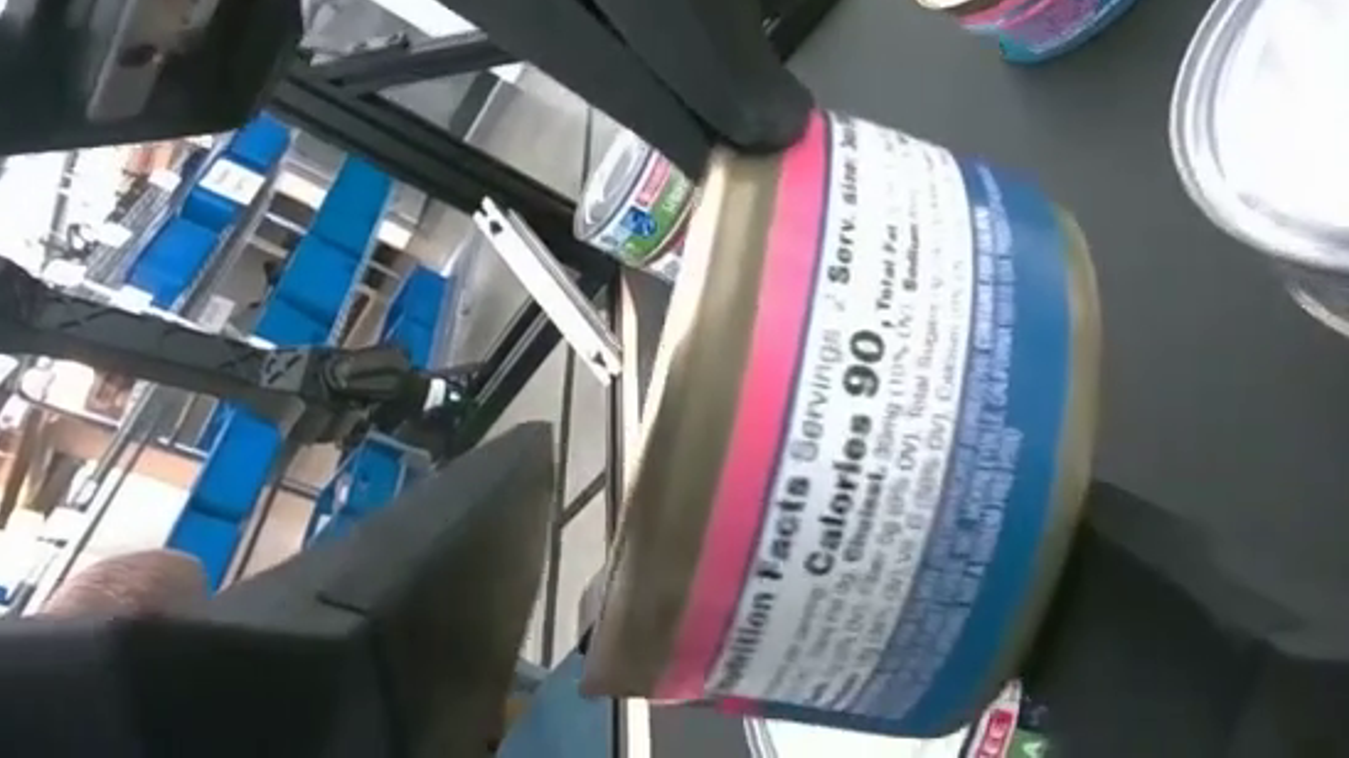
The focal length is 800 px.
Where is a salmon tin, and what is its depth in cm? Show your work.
Pixel: (857, 498)
Opposite edges: (651, 389), (1083, 488)
Size in the image = sqrt((1083 - 651)^2 + (488 - 389)^2) = 443 px
Physical size: about 4.3 cm
Distance from the camera = focal length * physical size / size in the image = 800 * 4.3 / 443 = 7.8 cm
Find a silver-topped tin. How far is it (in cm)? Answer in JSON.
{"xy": [1320, 102], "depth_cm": 11.9}
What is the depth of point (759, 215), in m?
0.079
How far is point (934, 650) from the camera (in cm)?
8.1
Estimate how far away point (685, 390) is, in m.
0.075
